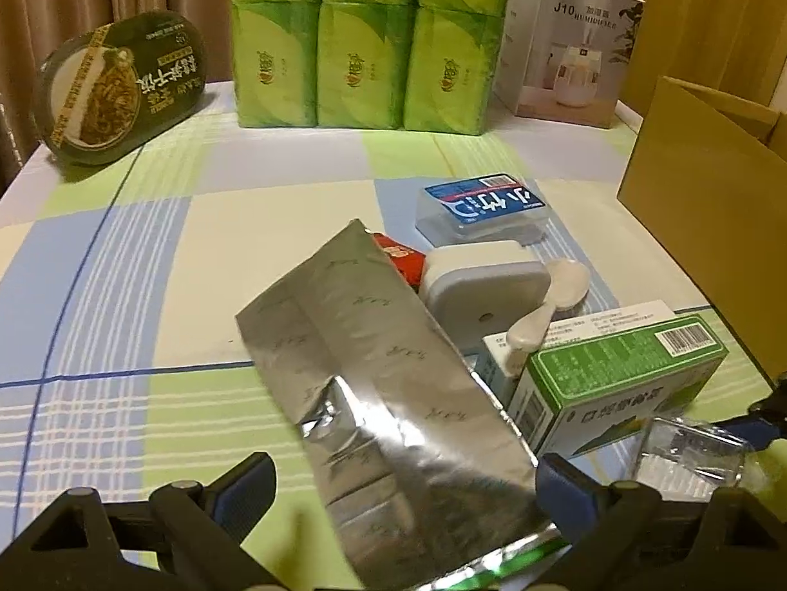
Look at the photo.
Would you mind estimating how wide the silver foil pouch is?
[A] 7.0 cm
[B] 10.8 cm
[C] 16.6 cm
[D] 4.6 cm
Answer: A
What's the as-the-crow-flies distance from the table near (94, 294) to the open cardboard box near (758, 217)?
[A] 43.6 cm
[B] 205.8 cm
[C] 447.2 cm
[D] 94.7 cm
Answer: A
